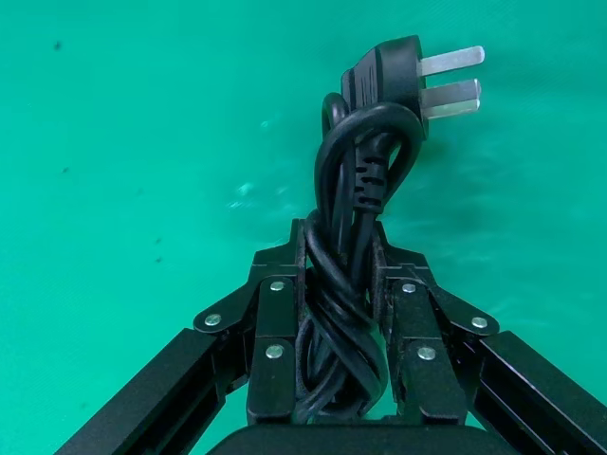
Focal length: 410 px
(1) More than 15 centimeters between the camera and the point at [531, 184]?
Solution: yes
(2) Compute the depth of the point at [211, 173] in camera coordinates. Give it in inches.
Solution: 8.6 inches
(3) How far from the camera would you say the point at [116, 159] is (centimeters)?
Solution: 22.4 centimeters
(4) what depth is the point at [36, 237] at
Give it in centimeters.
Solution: 23.5 centimeters
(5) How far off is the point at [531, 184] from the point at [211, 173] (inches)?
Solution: 6.4 inches
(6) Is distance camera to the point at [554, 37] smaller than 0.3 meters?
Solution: yes
